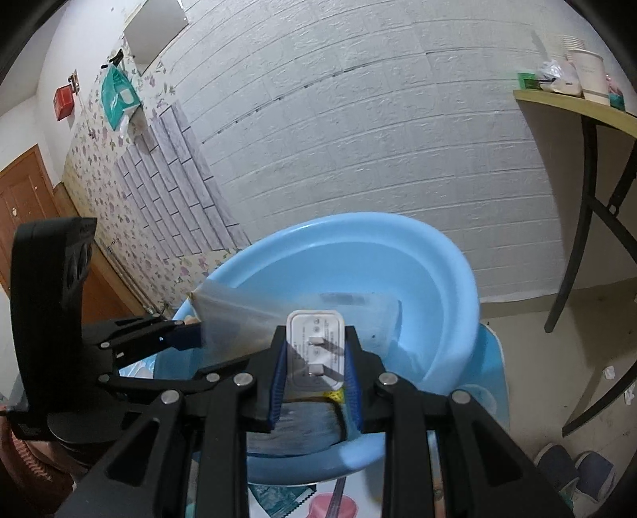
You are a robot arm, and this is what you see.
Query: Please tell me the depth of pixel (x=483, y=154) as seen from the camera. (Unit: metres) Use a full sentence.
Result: Relative to the camera, pixel (x=483, y=154) sits at a depth of 0.427 meters.
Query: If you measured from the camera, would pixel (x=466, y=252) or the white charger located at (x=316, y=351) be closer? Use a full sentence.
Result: Of the two, pixel (x=466, y=252) and the white charger located at (x=316, y=351), the one nearest the camera is the white charger located at (x=316, y=351).
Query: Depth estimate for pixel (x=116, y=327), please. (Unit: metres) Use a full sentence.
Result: Relative to the camera, pixel (x=116, y=327) sits at a depth of 0.127 meters.
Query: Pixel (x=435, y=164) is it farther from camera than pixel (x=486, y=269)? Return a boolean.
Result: false
